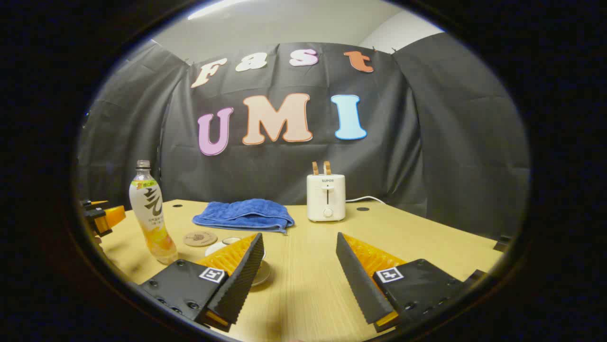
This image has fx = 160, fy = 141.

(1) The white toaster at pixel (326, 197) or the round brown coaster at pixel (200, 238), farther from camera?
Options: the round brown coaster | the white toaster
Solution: the white toaster
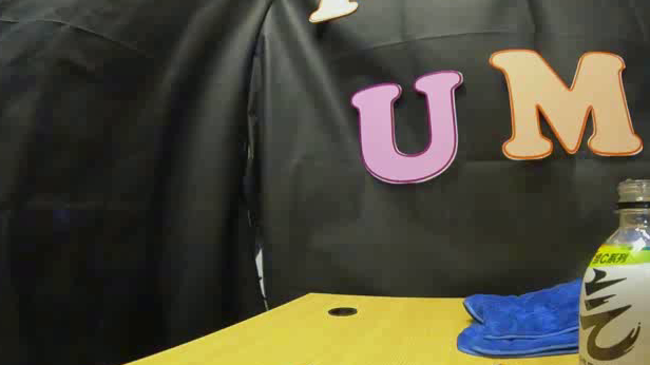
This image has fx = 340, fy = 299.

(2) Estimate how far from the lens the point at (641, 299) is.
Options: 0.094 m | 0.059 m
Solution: 0.094 m
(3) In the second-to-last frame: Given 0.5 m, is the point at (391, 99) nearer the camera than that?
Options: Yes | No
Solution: No
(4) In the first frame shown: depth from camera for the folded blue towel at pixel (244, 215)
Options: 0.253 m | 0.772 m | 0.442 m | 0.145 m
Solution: 0.442 m
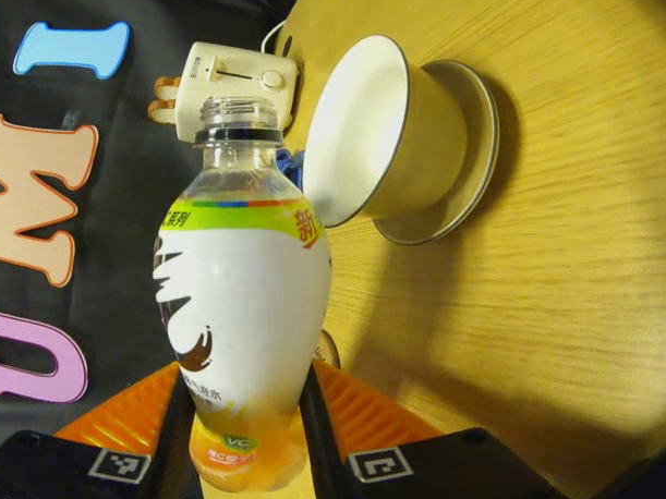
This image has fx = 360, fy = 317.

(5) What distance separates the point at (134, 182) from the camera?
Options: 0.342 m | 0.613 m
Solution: 0.613 m
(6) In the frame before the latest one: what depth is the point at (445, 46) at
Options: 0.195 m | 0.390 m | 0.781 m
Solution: 0.781 m
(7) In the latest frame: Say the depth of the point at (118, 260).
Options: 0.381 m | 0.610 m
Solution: 0.610 m
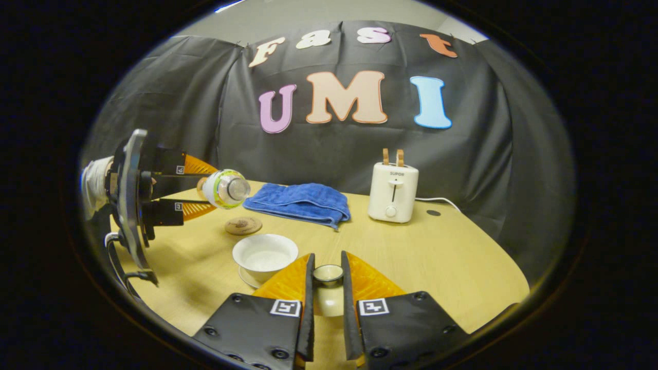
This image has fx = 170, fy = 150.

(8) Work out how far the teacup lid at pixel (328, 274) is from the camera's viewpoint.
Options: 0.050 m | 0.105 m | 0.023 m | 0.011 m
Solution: 0.105 m
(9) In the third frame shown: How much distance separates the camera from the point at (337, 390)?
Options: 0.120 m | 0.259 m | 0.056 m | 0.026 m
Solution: 0.120 m
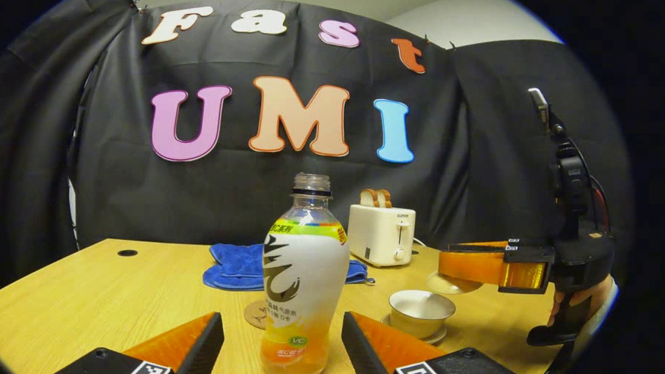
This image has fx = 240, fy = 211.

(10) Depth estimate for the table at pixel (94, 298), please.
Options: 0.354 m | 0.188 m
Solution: 0.188 m
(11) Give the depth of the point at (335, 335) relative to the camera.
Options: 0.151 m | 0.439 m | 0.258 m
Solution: 0.258 m
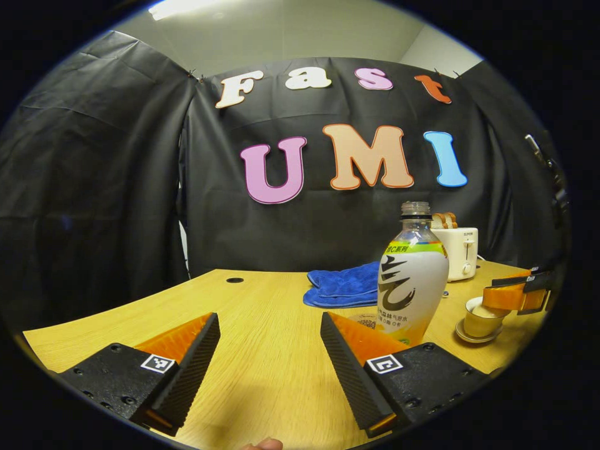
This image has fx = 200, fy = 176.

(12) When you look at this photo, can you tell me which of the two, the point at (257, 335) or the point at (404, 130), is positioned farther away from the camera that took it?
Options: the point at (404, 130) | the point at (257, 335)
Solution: the point at (404, 130)
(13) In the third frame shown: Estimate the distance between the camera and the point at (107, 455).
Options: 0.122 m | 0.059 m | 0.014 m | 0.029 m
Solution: 0.059 m
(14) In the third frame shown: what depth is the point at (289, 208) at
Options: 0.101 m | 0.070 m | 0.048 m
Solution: 0.101 m
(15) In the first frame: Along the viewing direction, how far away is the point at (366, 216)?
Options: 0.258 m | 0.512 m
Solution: 0.512 m
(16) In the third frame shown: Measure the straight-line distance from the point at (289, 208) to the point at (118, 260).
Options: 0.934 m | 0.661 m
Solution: 0.661 m
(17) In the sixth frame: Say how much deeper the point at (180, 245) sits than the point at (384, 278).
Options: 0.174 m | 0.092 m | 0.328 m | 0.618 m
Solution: 0.618 m
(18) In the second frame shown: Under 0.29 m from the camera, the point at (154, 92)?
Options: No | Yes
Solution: No
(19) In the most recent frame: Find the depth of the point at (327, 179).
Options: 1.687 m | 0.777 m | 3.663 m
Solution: 0.777 m
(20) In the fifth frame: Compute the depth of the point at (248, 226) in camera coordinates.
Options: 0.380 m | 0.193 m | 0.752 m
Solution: 0.752 m
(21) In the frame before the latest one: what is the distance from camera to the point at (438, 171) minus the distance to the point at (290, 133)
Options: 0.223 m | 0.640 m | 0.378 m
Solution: 0.223 m
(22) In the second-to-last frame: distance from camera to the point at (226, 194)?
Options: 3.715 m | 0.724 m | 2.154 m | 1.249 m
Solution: 0.724 m
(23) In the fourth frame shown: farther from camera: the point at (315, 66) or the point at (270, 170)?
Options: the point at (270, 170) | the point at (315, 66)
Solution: the point at (270, 170)
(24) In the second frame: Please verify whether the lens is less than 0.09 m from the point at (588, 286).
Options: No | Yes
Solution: No
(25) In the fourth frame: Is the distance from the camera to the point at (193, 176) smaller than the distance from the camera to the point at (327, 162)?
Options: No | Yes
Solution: Yes
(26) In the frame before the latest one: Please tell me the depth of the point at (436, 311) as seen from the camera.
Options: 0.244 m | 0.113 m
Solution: 0.244 m
